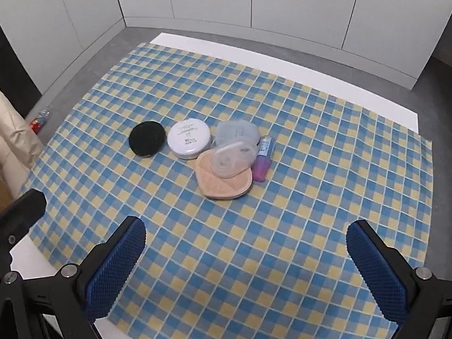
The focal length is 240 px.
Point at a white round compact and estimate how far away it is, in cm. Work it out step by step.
Position in the image: (189, 139)
Edge pixels: (168, 146), (210, 132)
Apparent span = √((210 - 168)² + (146 - 132)²) = 44 px
Real span ≈ 5.6 cm
Distance = focal length · real span / apparent span = 240 · 5.6 / 44 = 30.5 cm
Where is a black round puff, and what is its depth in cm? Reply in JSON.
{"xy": [147, 139], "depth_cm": 30.7}
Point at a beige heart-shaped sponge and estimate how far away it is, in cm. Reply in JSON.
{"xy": [221, 184], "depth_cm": 26.7}
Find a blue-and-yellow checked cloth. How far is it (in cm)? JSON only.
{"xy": [282, 249], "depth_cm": 24.3}
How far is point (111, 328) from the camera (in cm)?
18.5
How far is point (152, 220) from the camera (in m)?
0.259
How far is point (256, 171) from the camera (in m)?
0.279
